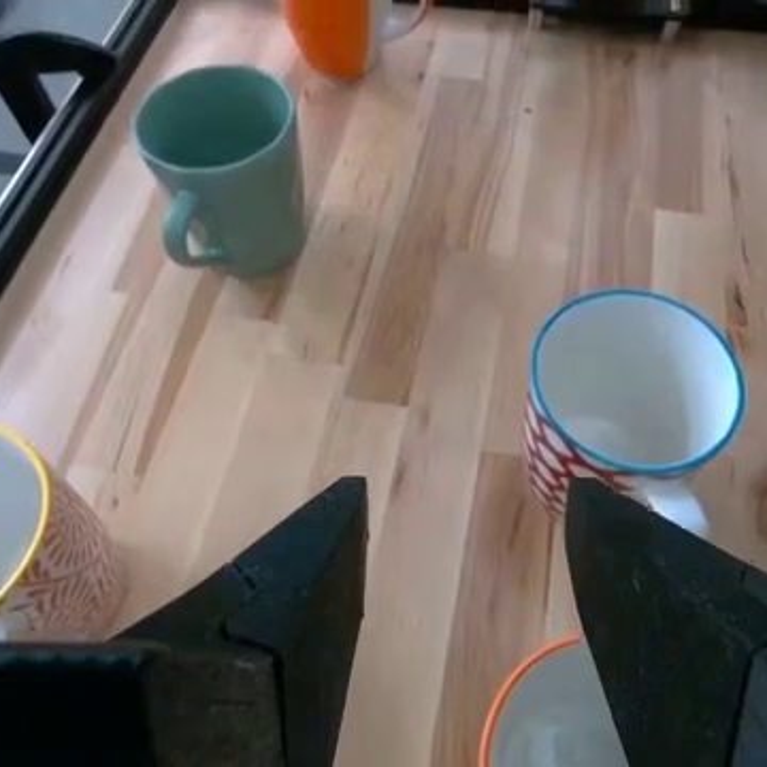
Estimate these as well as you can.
Q1. Suppose the green mug at x=218, y=137 gets flicked horizontally so it leaves the picture as soon as possible. Does it go left or right?
A1. Left.

Q2. If the image were flipped horizontally, which would be further left, the blue-rimmed mug at x=638, y=382 or the green mug at x=218, y=137?
A2. The blue-rimmed mug.

